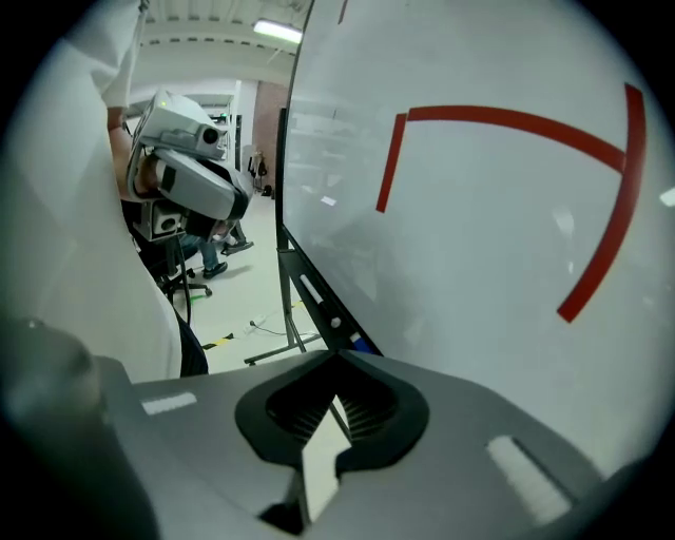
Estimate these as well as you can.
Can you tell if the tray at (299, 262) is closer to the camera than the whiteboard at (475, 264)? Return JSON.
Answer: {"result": false}
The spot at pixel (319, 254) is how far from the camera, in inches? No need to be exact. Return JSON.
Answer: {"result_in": 10}
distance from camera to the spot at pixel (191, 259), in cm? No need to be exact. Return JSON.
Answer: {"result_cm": 131}
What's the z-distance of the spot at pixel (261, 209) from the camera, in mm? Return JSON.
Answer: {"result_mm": 2500}
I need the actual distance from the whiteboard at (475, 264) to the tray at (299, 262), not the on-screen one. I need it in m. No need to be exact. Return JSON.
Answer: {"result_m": 0.27}
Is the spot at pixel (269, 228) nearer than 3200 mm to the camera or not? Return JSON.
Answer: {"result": true}
